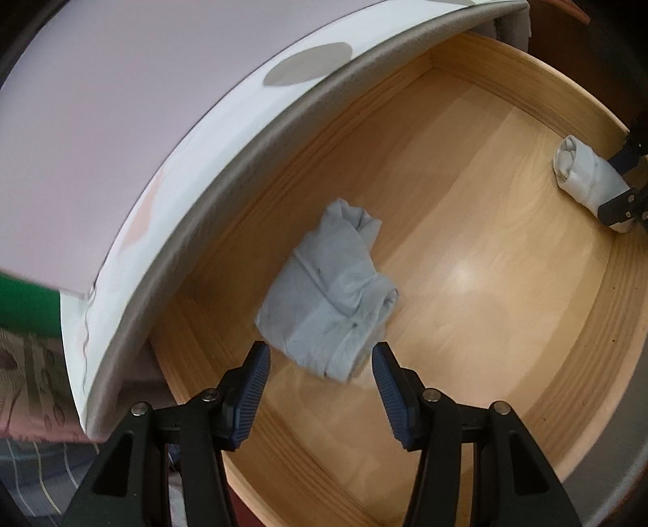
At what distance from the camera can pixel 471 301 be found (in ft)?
0.426

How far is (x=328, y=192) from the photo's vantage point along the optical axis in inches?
7.00

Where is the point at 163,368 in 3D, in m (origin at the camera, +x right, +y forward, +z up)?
(-0.091, 0.117, -0.051)

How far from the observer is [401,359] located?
0.136 metres

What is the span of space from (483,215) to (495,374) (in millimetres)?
102

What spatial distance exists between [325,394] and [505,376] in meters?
0.114

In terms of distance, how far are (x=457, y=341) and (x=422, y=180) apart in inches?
4.35

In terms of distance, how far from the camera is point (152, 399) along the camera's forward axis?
112mm

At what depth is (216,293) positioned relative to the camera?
0.625ft

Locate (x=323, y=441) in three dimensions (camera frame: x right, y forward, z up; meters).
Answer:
(0.002, 0.137, -0.104)

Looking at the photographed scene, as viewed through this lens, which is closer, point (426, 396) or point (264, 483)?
point (426, 396)

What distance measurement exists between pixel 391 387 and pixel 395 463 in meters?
0.092

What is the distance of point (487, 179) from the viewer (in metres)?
0.140

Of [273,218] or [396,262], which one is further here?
[273,218]

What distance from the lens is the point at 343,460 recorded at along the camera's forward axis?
0.130 meters

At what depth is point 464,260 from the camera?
0.447ft

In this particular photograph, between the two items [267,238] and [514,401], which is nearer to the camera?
[514,401]
